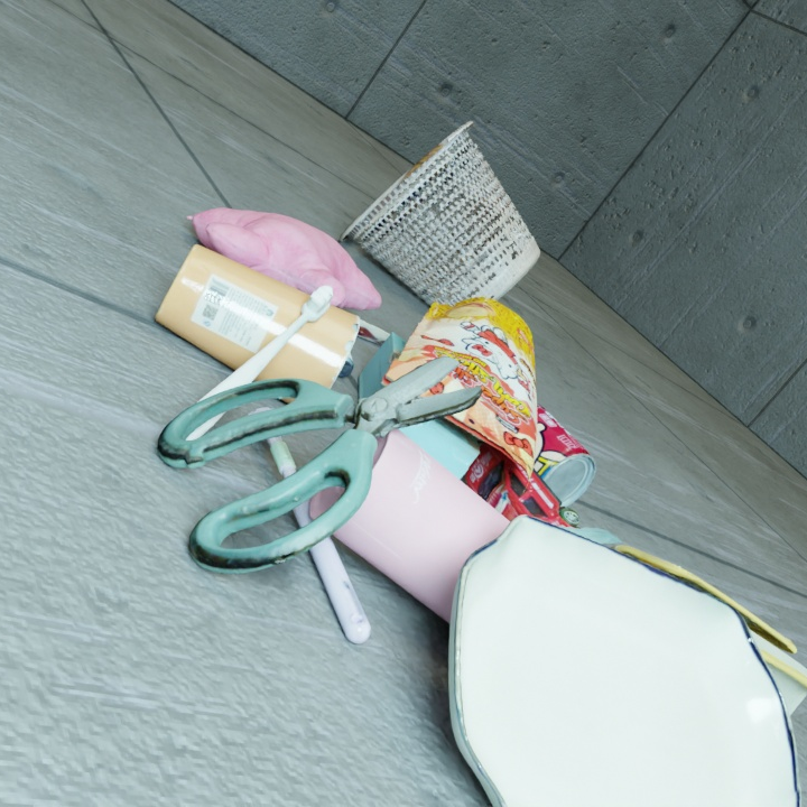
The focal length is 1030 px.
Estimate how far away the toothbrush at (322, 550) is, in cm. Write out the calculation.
Edge pixels: (272, 439), (362, 643)
True size across the line of sight ≈ 12.2 cm
Apparent size = sqrt((362 - 272)^2 + (643 - 439)^2) = 223 px
Depth = focal length * true size / apparent size = 1030 * 12.2 / 223 = 56.3 cm
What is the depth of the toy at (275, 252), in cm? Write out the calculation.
Edge pixels: (191, 215), (381, 300)
True size across the line of sight ≈ 18.3 cm
Apparent size = sqrt((381 - 191)^2 + (300 - 215)^2) = 208 px
Depth = focal length * true size / apparent size = 1030 * 18.3 / 208 = 90.6 cm
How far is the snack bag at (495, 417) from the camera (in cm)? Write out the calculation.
Edge pixels: (397, 355), (540, 450)
True size across the line of sight ≈ 13.1 cm
Apparent size = sqrt((540 - 397)^2 + (450 - 355)^2) = 172 px
Depth = focal length * true size / apparent size = 1030 * 13.1 / 172 = 78.4 cm
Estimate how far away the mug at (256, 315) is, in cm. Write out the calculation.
Edge pixels: (171, 282), (347, 362)
True size across the line of sight ≈ 13.2 cm
Apparent size = sqrt((347 - 171)^2 + (362 - 282)^2) = 193 px
Depth = focal length * true size / apparent size = 1030 * 13.2 / 193 = 70.4 cm
